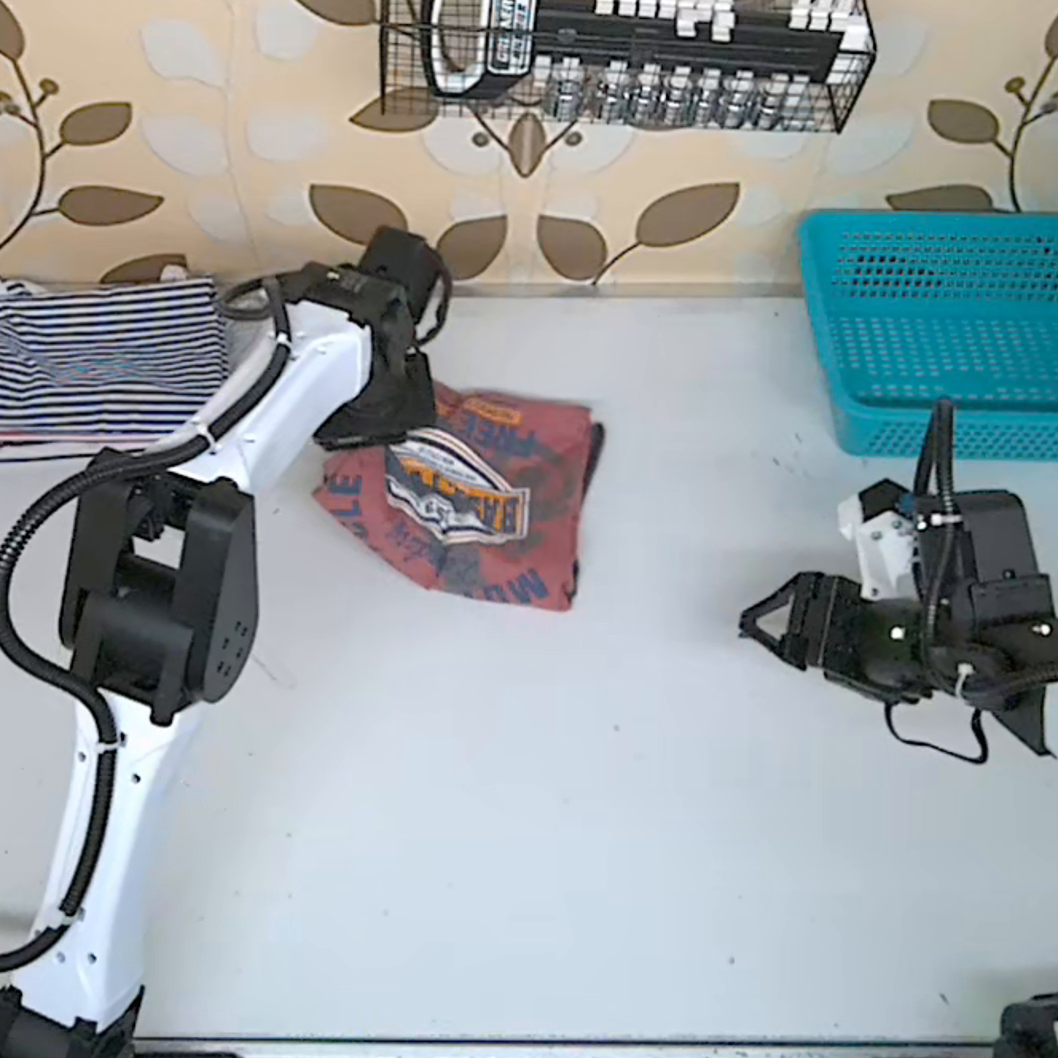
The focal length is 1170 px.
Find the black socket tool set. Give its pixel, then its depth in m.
(619, 48), 0.860 m
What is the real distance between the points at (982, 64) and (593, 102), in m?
0.411
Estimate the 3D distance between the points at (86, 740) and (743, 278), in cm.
86.3
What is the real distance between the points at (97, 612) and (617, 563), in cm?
51.8
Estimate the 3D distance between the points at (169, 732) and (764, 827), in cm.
50.6
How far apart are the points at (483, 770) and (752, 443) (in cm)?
40.5
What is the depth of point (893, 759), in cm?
75.4
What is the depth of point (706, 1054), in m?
0.784
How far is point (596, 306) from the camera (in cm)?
123.8
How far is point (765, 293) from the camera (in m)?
1.243
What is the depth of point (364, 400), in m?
0.870
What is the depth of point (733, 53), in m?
0.833
